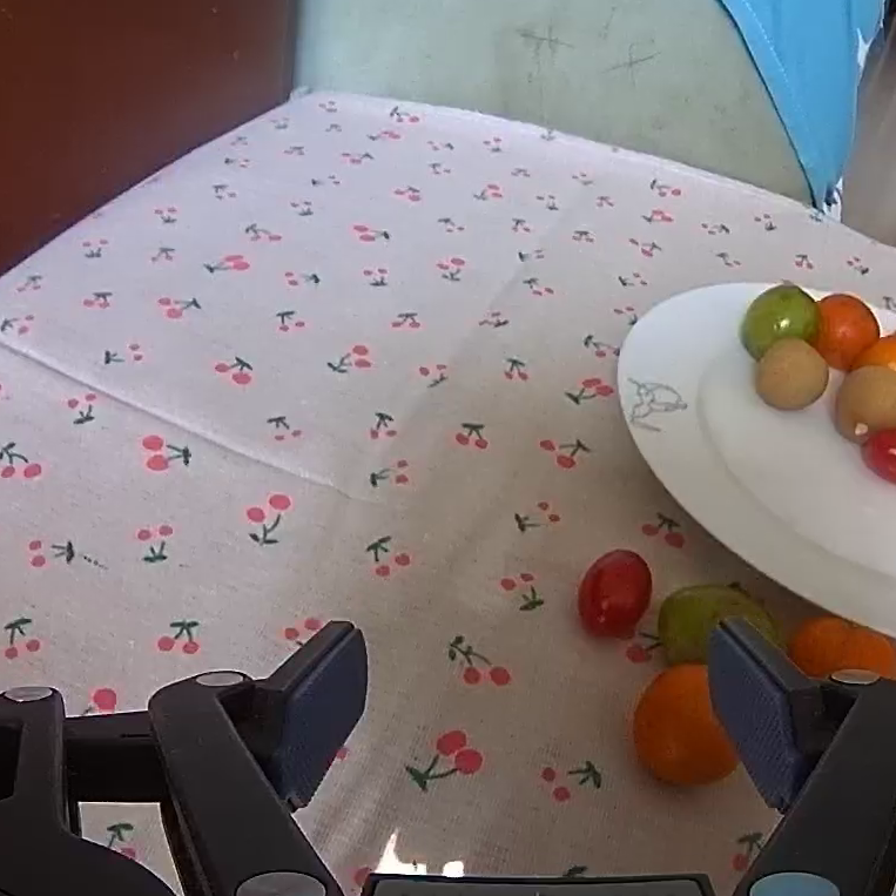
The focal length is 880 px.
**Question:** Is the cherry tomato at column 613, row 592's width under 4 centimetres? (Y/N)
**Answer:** Y

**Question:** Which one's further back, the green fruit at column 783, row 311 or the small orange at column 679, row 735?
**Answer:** The green fruit

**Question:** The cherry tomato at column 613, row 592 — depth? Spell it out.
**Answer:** Twenty-three centimetres

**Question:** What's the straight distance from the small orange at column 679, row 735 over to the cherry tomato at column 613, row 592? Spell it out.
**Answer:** Five centimetres

